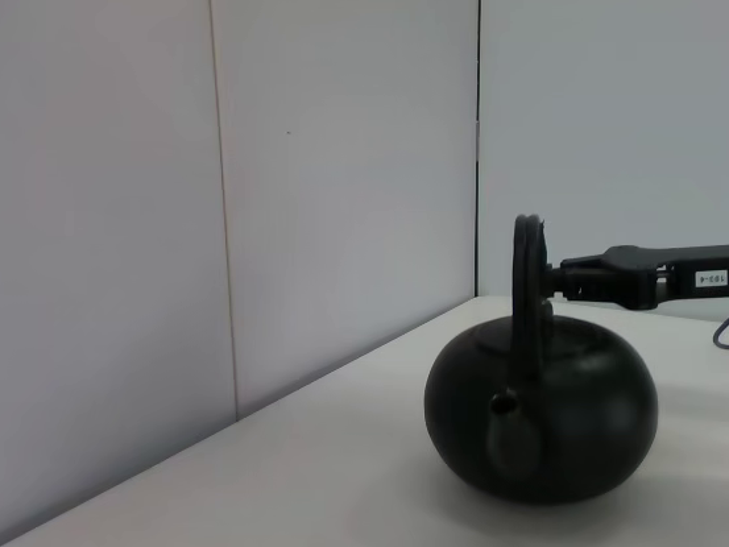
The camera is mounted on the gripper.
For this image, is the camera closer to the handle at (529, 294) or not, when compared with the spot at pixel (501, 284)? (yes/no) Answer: yes
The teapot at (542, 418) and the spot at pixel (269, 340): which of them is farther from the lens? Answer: spot at pixel (269, 340)
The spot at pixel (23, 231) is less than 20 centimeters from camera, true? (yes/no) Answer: no
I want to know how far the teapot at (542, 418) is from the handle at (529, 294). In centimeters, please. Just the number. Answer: 6.6
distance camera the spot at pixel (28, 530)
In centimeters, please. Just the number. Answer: 48.4
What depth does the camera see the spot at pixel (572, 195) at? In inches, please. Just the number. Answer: 34.6
